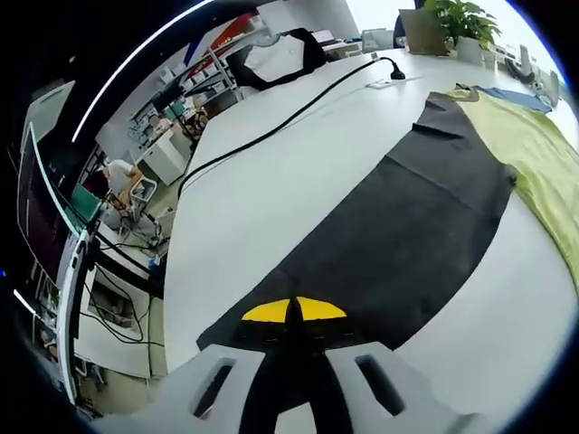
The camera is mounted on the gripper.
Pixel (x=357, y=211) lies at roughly 14.7 centimetres from the camera.
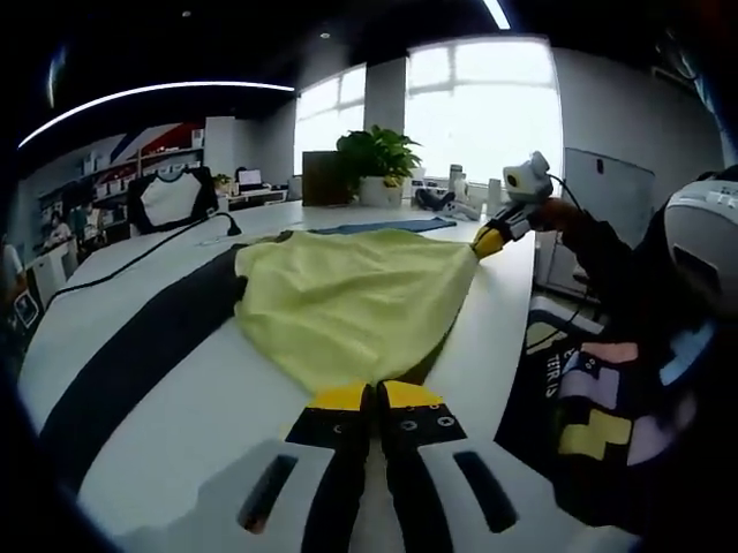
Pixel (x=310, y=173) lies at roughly 99.0 centimetres from the camera.
